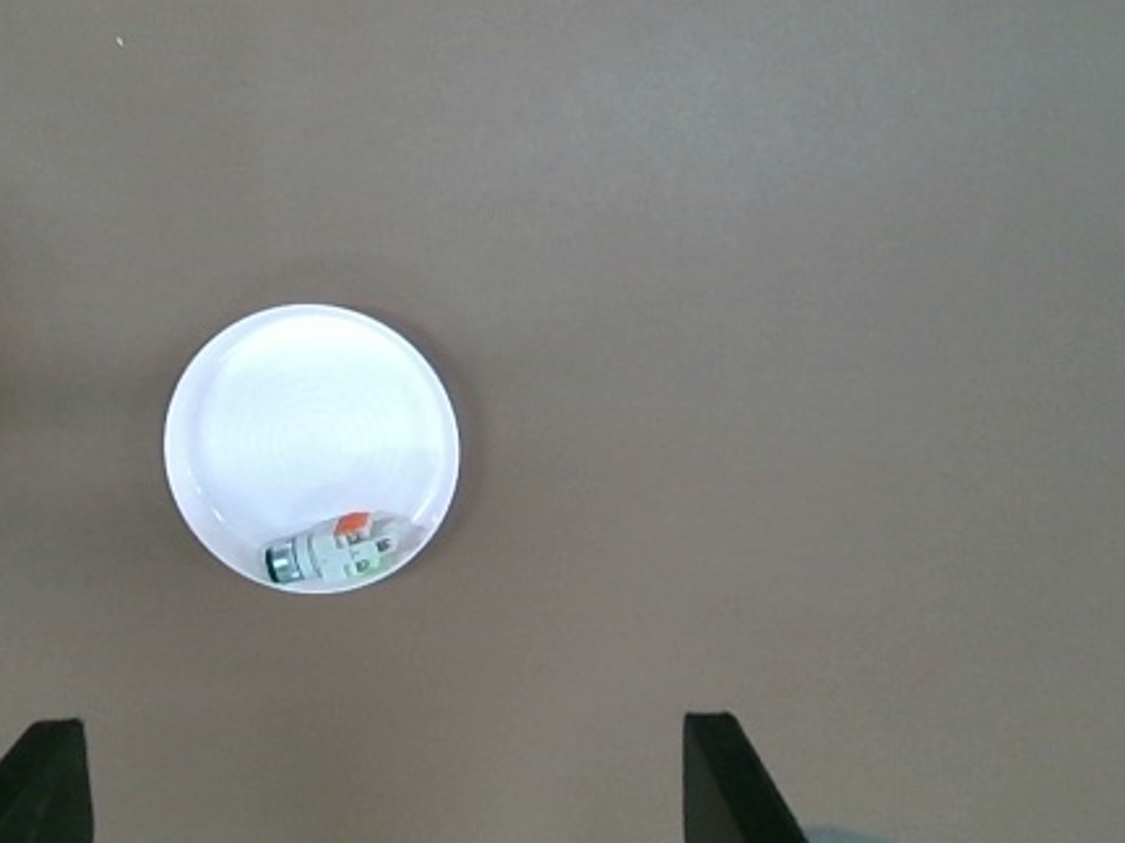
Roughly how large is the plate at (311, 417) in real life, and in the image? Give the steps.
Real span ~ 18.1 cm
Opposite edges: (165, 448), (457, 448)
Span in pixels = 457 - 165 = 292 px
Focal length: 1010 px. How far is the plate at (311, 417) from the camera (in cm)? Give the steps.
Depth = focal length * real span / span in pixels = 1010 * 18.1 / 292 = 62.6 cm
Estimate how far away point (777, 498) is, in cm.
63.8
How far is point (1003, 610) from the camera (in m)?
0.644
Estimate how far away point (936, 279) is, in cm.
61.4
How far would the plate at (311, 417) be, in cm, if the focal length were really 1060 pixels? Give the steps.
Depth = focal length * real span / span in pixels = 1060 * 18.1 / 292 = 65.7 cm
